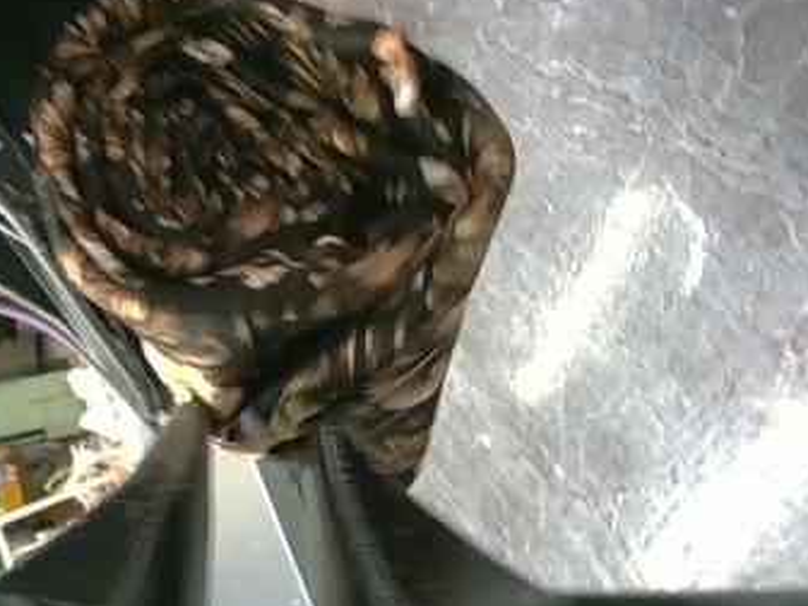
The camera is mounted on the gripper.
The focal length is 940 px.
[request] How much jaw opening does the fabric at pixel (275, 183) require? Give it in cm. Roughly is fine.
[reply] 6 centimeters
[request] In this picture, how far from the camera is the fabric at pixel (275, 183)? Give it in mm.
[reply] 132 millimeters
